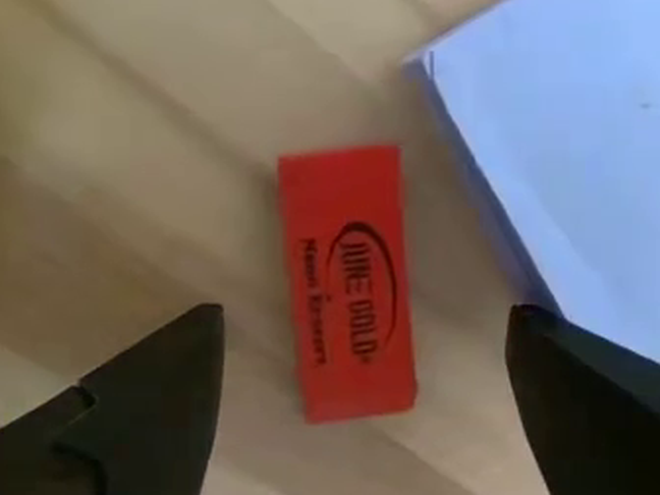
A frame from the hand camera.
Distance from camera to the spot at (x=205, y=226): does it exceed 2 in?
Yes

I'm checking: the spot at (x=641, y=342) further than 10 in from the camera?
No

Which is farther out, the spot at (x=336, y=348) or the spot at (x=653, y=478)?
The spot at (x=336, y=348)

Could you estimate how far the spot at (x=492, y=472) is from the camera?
5.6 in

